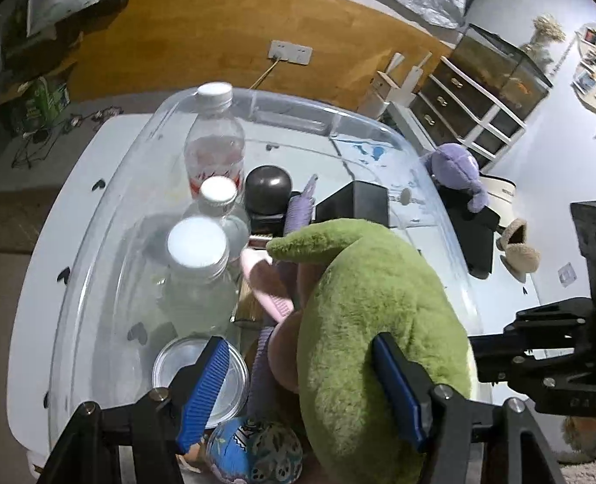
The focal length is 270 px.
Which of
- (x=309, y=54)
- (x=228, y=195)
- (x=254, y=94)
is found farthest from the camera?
(x=309, y=54)

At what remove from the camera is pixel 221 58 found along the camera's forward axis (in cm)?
84.7

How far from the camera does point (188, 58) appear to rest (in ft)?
2.676

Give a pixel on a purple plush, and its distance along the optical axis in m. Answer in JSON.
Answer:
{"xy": [457, 170], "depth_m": 0.466}

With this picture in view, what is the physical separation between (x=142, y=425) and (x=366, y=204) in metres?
0.241

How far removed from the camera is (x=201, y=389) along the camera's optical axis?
78 millimetres

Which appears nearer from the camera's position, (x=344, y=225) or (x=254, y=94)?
(x=344, y=225)

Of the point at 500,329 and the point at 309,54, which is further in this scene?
the point at 309,54

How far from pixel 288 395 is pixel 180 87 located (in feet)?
3.880

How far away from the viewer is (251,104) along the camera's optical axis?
24.3 cm

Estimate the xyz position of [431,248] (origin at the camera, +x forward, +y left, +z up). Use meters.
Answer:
(0.206, -0.113, -0.003)

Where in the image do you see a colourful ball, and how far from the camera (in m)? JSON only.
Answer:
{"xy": [253, 452], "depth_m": 0.140}

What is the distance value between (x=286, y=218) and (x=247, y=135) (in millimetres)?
99

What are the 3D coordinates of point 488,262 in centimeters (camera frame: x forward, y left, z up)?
(48.8, -42.8, -3.3)

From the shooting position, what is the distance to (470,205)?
0.480 meters

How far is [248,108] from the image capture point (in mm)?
246

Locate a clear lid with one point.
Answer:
[179, 365]

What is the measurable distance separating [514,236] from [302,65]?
970mm

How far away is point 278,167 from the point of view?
11.60 inches

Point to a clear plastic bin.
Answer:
(82, 252)

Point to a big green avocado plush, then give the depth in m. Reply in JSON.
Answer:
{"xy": [369, 322], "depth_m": 0.109}

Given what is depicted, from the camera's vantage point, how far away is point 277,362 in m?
0.189
